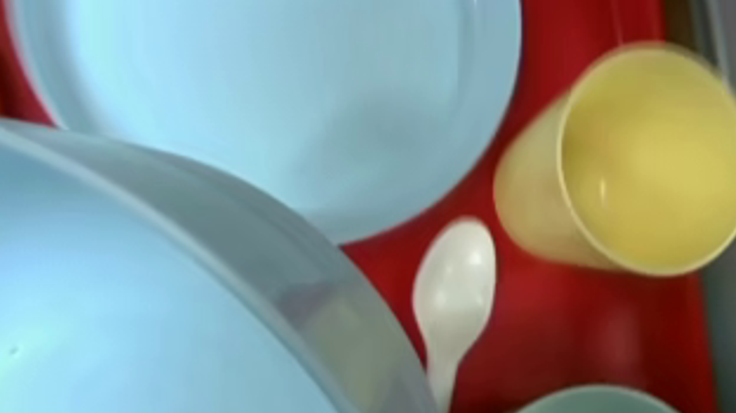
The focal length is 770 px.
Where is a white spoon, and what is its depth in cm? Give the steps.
Position in the image: (454, 277)
Edge pixels: (413, 308), (484, 326)
Size in the image = sqrt((484 - 413)^2 + (326 - 308)^2) = 73 px
Real size: about 3.0 cm
Distance from the camera = focal length * real size / size in the image = 770 * 3.0 / 73 = 31.6 cm
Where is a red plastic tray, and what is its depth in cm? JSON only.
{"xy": [590, 326], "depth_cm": 33.3}
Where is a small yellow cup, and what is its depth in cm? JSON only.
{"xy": [628, 171], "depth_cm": 31.9}
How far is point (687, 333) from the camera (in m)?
0.336
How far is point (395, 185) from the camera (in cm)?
29.9
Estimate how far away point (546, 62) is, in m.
0.334
